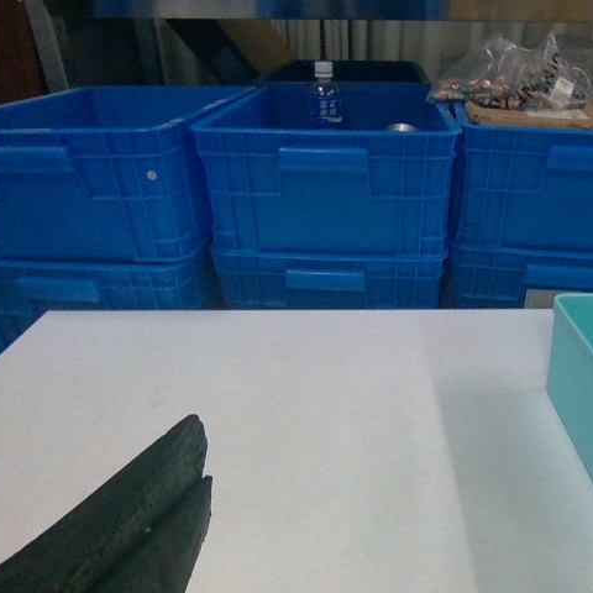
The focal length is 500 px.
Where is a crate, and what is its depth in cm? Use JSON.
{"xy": [363, 188], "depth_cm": 60.1}
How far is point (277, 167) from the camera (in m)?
0.590
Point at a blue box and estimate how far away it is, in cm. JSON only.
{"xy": [534, 188], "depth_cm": 63.0}
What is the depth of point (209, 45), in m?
1.284
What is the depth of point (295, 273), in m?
0.649
